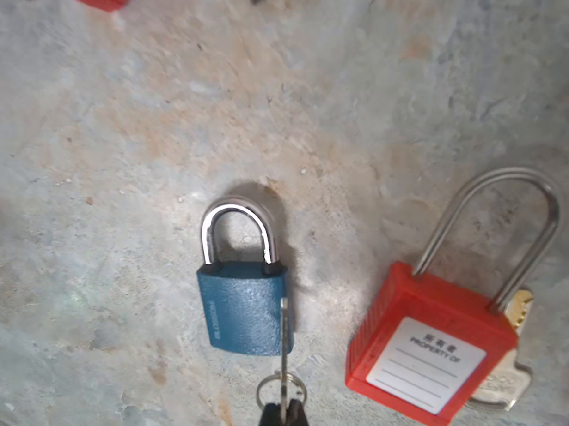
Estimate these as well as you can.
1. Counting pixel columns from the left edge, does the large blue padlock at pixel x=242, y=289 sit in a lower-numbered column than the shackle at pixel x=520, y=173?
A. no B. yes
B.
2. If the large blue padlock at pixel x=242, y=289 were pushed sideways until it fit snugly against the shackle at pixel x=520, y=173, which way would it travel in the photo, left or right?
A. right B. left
A.
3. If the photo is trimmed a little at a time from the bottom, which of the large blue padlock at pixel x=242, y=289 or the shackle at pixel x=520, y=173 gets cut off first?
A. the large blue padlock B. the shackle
A.
